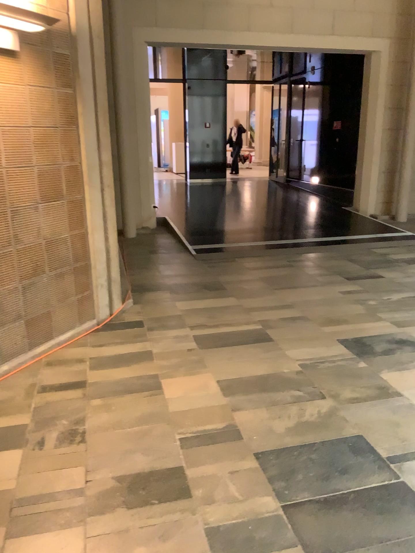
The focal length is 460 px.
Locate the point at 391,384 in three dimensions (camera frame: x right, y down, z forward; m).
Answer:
(1.13, 0.68, 2.85)

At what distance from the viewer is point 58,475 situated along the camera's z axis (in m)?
2.13

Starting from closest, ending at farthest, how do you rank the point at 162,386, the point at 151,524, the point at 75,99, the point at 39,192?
the point at 151,524 → the point at 162,386 → the point at 39,192 → the point at 75,99

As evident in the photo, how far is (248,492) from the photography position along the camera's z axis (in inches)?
78.9

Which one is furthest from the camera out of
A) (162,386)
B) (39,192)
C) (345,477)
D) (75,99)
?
(75,99)

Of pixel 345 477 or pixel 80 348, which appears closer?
pixel 345 477

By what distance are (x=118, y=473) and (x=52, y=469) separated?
323mm

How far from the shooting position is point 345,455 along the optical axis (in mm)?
2230

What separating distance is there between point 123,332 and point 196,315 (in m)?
0.69

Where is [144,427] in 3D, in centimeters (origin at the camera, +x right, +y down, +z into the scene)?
(-34, 82, 247)

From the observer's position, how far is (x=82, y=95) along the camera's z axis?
11.1 feet

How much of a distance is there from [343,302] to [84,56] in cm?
300

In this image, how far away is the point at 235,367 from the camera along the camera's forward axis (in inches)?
123

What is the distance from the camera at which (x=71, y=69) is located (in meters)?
3.30

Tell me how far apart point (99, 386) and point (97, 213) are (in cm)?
148

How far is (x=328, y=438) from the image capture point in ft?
7.75

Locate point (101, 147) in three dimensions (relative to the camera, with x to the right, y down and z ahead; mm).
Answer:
(-854, -1024, 3680)

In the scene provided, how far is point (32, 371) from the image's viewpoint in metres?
3.08

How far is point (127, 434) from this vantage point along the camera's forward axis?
7.93 feet

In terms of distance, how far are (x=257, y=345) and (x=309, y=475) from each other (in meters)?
1.40

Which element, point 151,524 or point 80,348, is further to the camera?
point 80,348

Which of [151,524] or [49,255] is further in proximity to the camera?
[49,255]

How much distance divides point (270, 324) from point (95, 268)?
5.01ft
